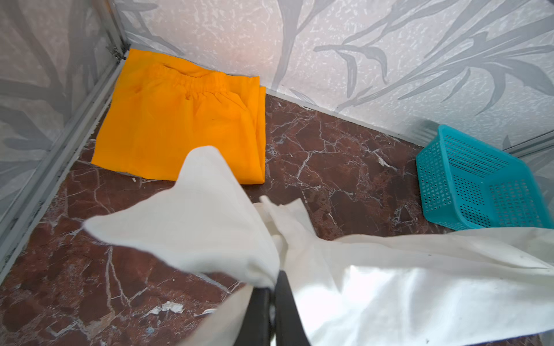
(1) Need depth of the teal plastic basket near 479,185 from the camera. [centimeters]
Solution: 64.3 cm.
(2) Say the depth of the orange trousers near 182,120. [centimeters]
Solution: 37.2 cm.
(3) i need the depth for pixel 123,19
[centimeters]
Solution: 44.1 cm.
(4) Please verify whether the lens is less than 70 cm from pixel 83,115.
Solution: Yes.
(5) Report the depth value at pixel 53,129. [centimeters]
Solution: 38.0 cm.
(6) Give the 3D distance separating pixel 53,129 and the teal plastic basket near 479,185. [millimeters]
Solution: 1149 mm.
